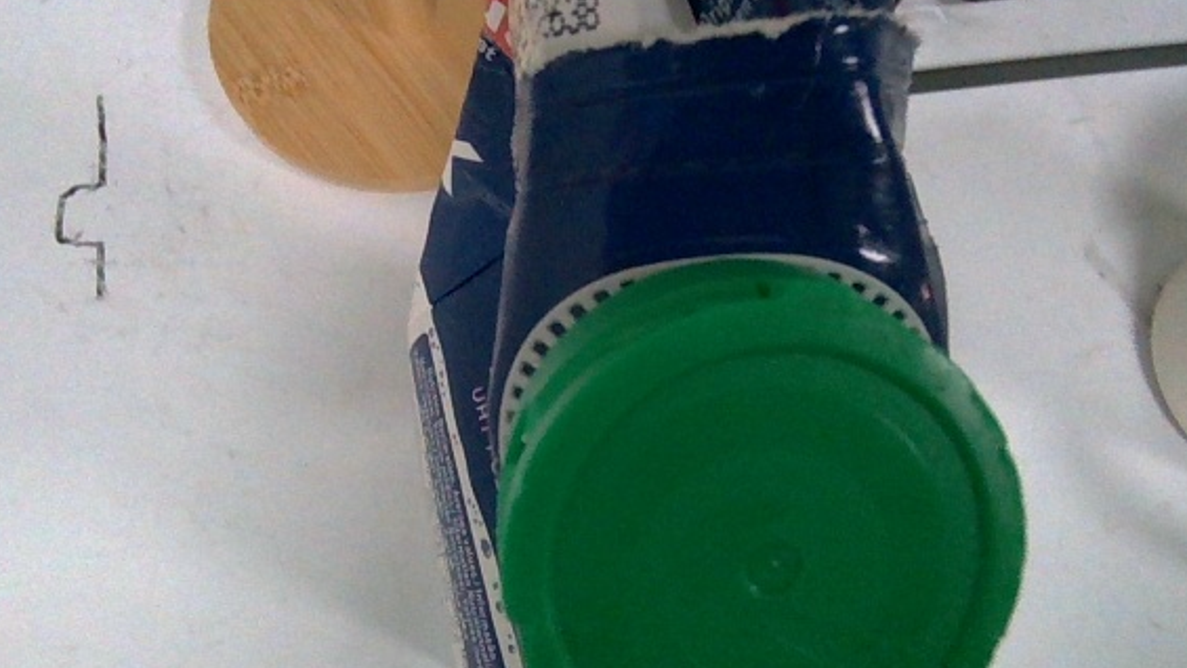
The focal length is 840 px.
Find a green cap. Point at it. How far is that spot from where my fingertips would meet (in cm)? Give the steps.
Where the fingertips would meet: pixel (653, 498), depth ≈ 10.2 cm
Green cap: pixel (759, 519), depth ≈ 5.6 cm
Forward = object depth - fingertip depth = 5.6 - 10.2 = -4.6 cm
Right of the fingertips ≈ 0.3 cm
Down from the fingertips ≈ -0.8 cm
Distance = √(forward² + right² + down²) = √((-4.6)² + 0.3² + (-0.8)²) = 4.7 cm
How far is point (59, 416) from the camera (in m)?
0.250
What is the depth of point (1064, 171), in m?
0.290
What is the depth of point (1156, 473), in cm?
26.0
